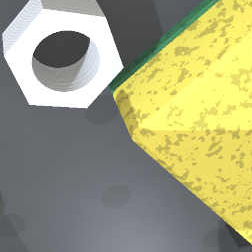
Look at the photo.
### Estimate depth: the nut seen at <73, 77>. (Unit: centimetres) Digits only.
15.8

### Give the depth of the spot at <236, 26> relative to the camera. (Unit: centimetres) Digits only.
14.1

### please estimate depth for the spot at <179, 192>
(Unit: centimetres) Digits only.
21.3

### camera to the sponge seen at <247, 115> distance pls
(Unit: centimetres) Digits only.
15.0

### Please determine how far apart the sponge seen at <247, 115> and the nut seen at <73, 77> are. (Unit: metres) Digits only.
0.059

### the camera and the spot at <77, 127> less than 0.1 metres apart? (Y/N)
N

